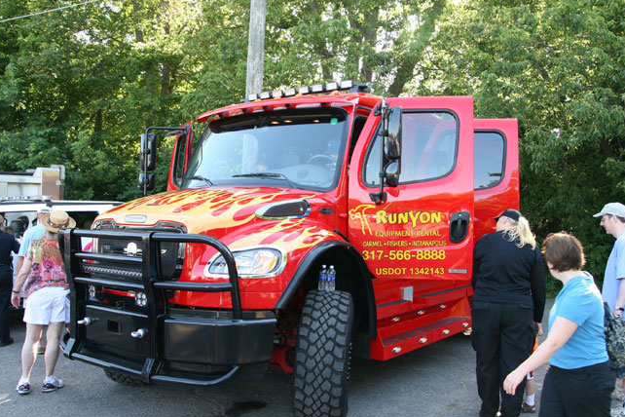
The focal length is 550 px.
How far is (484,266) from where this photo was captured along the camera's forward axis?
14.2 ft

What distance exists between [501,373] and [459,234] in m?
1.14

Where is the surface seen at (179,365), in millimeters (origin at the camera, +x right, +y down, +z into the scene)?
(-916, 1085, 3816)

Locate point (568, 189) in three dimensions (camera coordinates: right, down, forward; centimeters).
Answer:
(533, -40, 1133)

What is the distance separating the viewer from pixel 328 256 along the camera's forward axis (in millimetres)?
4440

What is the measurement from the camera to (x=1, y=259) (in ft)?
22.5

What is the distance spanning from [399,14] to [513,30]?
174 inches

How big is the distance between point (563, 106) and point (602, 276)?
3977mm

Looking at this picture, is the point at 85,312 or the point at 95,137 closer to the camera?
the point at 85,312

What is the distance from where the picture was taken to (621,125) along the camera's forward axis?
30.2 ft

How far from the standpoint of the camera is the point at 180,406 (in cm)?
478

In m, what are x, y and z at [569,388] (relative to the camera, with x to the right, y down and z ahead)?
(1.37, 0.96, 2.89)

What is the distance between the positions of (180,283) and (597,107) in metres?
7.81

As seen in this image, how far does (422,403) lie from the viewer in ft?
16.1

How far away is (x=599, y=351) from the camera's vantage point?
2.91 m

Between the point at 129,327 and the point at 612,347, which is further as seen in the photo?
the point at 129,327

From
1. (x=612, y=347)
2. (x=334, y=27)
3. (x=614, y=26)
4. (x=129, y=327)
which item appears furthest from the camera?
(x=334, y=27)

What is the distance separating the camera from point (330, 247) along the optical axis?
13.6 ft

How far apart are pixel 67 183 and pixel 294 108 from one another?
13.4m

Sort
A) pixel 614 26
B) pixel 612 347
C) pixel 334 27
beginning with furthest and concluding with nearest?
pixel 334 27 > pixel 614 26 > pixel 612 347

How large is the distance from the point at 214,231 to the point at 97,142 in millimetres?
15052

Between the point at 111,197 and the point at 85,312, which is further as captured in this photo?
the point at 111,197

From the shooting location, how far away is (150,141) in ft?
20.0
